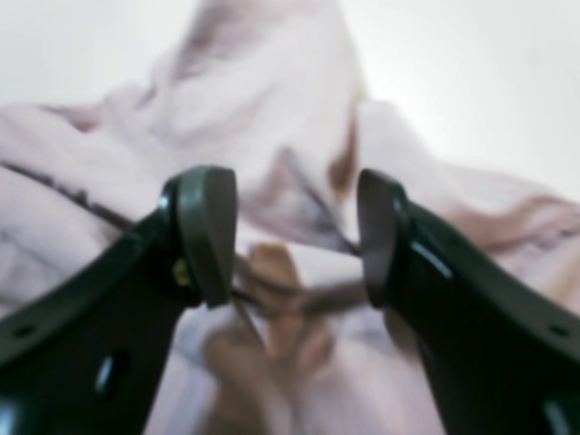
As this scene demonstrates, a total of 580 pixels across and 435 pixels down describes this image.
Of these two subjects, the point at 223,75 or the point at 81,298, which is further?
the point at 223,75

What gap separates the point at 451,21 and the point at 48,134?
0.192m

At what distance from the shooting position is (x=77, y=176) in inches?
5.56

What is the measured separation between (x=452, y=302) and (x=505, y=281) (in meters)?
0.011

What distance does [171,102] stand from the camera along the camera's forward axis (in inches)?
5.67

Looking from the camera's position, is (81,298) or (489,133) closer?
(81,298)

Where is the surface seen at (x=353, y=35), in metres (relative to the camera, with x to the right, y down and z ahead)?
(0.031, -0.089, 0.161)

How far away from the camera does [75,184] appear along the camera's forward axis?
5.50 inches

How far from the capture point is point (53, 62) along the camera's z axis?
20.3cm

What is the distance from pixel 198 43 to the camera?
0.148 meters

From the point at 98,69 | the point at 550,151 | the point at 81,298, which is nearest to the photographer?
the point at 81,298

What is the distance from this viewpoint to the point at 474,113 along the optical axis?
140mm

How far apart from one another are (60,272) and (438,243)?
138 millimetres

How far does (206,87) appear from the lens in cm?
14.4

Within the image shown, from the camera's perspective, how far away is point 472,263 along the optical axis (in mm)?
68

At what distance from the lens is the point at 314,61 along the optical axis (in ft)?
0.495

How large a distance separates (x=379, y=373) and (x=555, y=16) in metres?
0.168

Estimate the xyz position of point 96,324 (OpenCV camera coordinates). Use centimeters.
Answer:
(-3.5, 2.0, 6.1)

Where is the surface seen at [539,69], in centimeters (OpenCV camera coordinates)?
(10.5, -6.2, 13.7)

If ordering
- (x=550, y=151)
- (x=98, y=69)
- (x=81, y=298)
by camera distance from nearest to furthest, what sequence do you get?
1. (x=81, y=298)
2. (x=550, y=151)
3. (x=98, y=69)

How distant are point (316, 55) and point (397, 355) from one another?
0.132m

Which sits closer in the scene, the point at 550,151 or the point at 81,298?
the point at 81,298

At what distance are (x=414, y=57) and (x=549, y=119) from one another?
0.062 metres
